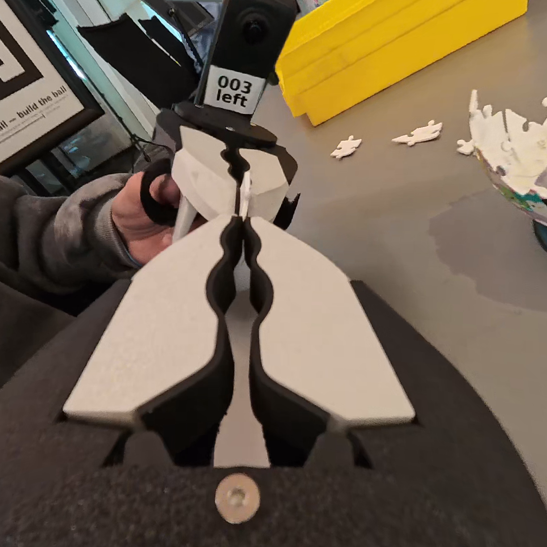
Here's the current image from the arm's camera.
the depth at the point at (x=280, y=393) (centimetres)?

7.0

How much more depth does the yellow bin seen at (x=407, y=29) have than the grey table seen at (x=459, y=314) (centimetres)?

21.1

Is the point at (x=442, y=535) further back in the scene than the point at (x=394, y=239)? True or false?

False.

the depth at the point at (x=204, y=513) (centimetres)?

4.9

